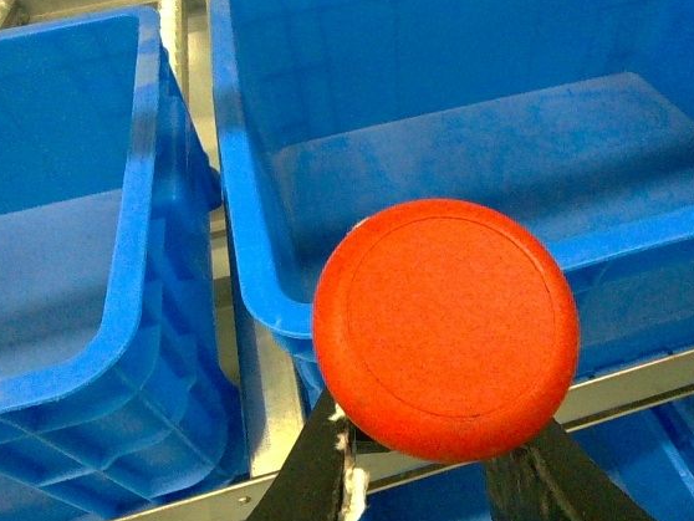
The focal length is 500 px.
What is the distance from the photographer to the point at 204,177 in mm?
385

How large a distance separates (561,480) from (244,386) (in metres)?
0.280

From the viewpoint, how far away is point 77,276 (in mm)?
430

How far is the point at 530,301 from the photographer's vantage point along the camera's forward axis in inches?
2.51

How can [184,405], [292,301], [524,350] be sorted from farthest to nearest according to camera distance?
1. [184,405]
2. [292,301]
3. [524,350]

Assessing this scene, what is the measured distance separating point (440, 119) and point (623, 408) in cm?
30.7

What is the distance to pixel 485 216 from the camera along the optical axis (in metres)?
0.068

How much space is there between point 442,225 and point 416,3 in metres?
0.403

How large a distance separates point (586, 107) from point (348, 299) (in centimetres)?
51.4

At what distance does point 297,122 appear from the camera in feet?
1.564

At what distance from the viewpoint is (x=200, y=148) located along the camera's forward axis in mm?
379

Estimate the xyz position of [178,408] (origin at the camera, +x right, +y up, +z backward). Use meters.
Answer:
(-0.080, -0.070, -0.242)

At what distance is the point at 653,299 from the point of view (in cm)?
23.9

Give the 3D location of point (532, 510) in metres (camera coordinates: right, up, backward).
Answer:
(0.027, -0.036, -0.071)

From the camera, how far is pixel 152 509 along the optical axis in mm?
279

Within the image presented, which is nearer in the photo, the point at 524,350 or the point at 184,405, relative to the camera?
the point at 524,350

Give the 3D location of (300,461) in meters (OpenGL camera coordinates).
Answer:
(-0.006, -0.028, -0.070)

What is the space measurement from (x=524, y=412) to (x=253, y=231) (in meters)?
0.167

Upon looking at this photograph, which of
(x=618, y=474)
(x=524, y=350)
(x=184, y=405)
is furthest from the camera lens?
(x=618, y=474)

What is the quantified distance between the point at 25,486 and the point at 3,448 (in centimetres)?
4.3

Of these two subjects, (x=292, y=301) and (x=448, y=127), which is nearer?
(x=292, y=301)

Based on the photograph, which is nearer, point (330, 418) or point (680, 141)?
point (330, 418)

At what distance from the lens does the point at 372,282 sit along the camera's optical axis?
65mm
